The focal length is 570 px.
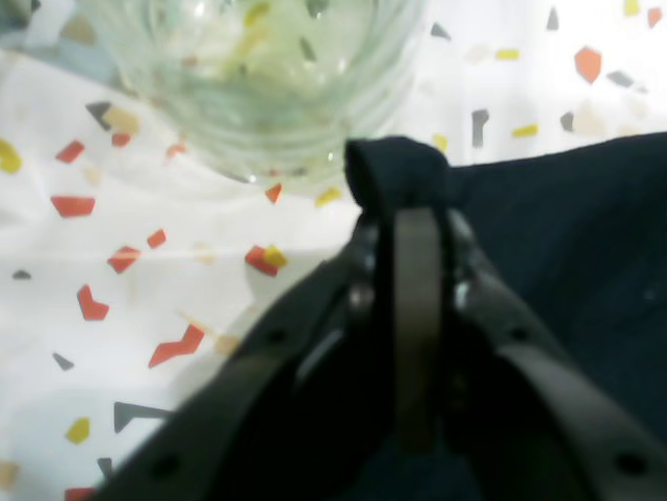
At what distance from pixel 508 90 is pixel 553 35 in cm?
2.8

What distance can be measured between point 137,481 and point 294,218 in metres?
0.152

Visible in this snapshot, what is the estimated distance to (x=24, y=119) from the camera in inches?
8.83

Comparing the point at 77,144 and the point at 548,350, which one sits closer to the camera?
the point at 548,350

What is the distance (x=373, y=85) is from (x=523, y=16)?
66 millimetres

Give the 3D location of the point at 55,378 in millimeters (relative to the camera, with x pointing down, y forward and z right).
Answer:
(45, 208, -96)

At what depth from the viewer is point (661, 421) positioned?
0.180 metres

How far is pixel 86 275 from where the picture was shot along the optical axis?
21.3 centimetres

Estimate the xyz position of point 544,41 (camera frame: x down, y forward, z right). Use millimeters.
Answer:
(-80, 212, 81)

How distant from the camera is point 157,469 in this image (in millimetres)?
64

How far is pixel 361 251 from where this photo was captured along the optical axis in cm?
10.6

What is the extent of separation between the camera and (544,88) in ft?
0.688

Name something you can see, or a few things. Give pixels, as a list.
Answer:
- glass (259, 24)

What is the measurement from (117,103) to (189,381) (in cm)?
10.6

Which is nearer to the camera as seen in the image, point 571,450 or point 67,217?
point 571,450

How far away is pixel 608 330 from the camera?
0.607ft

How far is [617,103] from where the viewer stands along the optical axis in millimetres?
207
